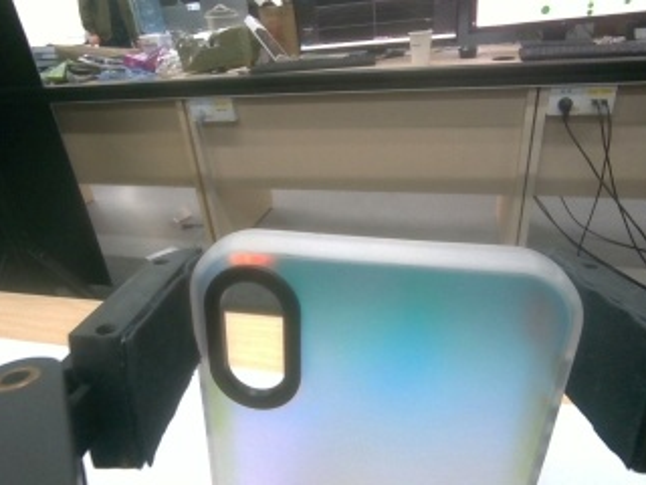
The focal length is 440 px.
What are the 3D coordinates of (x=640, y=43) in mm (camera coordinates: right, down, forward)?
(947, -592, 1288)

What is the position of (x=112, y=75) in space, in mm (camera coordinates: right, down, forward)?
(-807, -638, 1679)

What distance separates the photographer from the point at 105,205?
2598 millimetres

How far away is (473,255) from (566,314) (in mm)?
20

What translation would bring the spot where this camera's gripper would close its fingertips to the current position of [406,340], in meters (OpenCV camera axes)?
(0.006, 0.012, -0.030)

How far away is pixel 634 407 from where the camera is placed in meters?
0.07

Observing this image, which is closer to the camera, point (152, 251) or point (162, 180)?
point (162, 180)

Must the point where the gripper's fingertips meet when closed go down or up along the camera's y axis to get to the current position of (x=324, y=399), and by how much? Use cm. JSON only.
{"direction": "down", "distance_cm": 2.5}

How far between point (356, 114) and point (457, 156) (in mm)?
365

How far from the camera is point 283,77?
99.9 centimetres

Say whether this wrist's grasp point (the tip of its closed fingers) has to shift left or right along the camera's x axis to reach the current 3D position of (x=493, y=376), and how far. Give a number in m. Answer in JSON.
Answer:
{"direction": "right", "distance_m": 0.022}

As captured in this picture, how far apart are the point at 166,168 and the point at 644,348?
181.2cm

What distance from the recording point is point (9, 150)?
1270 millimetres

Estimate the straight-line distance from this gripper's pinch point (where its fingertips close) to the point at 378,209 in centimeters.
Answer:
213.2

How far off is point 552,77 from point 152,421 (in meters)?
1.05

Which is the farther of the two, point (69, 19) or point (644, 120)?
point (69, 19)

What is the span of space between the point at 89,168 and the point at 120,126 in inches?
10.73

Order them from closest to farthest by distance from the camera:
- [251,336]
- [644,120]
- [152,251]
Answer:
[251,336], [644,120], [152,251]

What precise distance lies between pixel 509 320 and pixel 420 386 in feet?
0.07

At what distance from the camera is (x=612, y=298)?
80 mm

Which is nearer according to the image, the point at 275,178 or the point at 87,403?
the point at 87,403

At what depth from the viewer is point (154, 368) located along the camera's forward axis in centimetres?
7.9

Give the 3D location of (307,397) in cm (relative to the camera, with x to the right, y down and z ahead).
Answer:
(-0.3, 3.1, 8.8)

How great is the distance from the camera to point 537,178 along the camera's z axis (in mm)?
1406

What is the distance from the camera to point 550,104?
1.27 m

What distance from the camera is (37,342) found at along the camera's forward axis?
1.441 ft

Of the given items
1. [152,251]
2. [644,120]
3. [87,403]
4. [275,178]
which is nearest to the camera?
[87,403]
